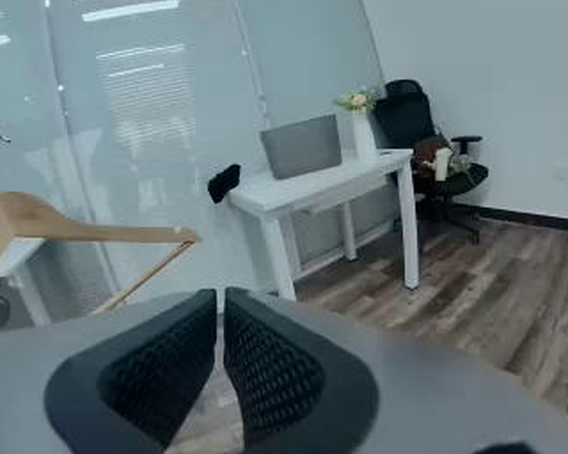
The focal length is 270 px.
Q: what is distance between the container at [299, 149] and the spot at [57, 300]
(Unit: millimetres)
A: 1458 mm
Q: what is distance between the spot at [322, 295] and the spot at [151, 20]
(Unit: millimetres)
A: 1814 mm
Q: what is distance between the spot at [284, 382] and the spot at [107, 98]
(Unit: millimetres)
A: 1410 mm
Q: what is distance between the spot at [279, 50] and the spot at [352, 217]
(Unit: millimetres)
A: 1240 mm
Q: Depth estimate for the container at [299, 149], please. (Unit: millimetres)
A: 1165 mm
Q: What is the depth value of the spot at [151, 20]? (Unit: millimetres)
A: 988 mm
